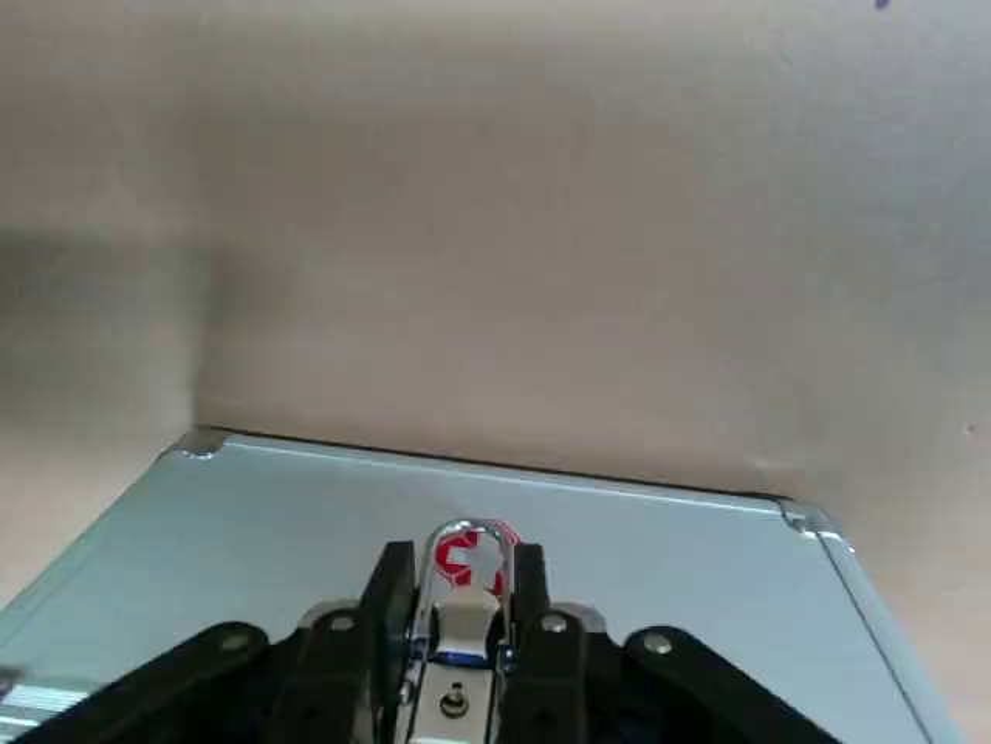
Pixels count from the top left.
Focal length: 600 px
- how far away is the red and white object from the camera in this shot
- 17.8 cm
